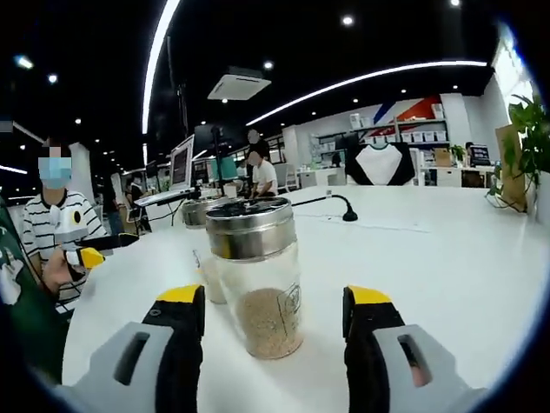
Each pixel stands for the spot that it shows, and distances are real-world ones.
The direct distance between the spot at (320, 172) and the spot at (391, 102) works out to 3306 mm.
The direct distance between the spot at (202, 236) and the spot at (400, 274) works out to 234 mm.
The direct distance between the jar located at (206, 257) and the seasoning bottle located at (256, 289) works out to 98 mm.
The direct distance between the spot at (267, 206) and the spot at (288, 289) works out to 49 mm.
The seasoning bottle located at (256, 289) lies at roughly 93 mm from the camera.
